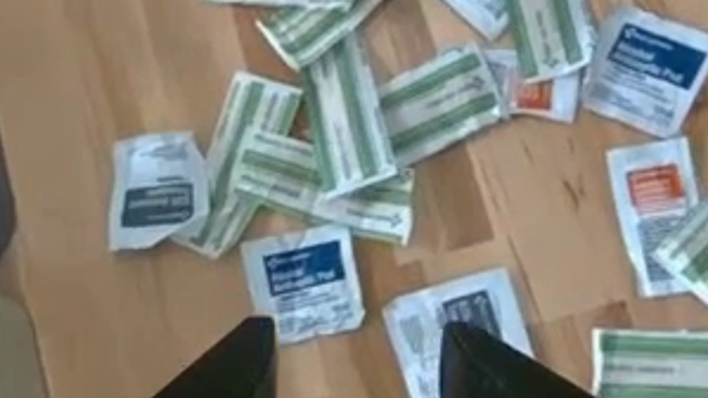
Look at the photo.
Input: Which one's further back, the spot at (55, 105) or the spot at (623, 273)? Reply in plain English.
Output: Seen from the camera, of the spot at (55, 105) and the spot at (623, 273) the further one is the spot at (55, 105).
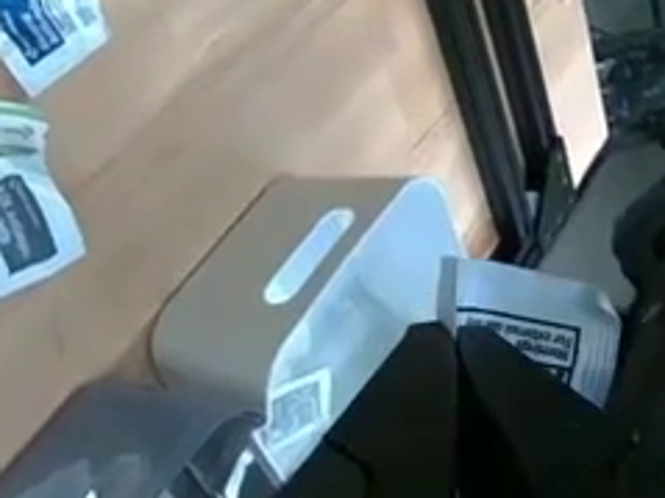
Input: Which one's further back, the spot at (62, 23) or the spot at (627, 34)? Reply in plain English.
Output: Seen from the camera, of the spot at (62, 23) and the spot at (627, 34) the further one is the spot at (627, 34).
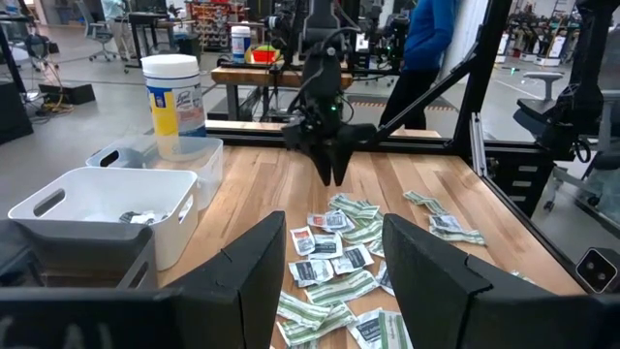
Input: Which one's further back, the spot at (87, 131) or the spot at (471, 278)? Reply in plain English.
Output: Seen from the camera, of the spot at (87, 131) and the spot at (471, 278) the further one is the spot at (87, 131).
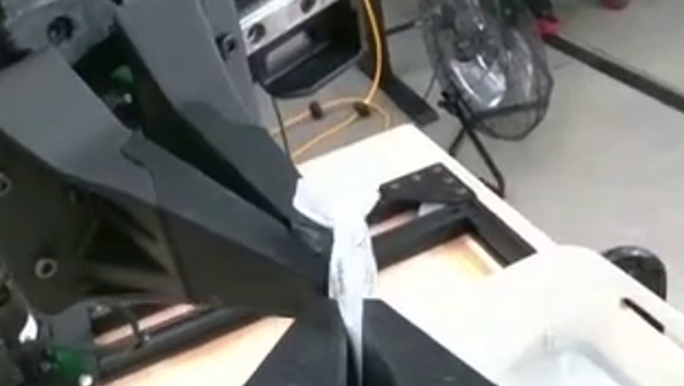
Input: Which one's further back, the spot at (476, 141) or the spot at (121, 288)? Reply in plain English.
Output: Seen from the camera, of the spot at (476, 141) and the spot at (121, 288) the further one is the spot at (476, 141).
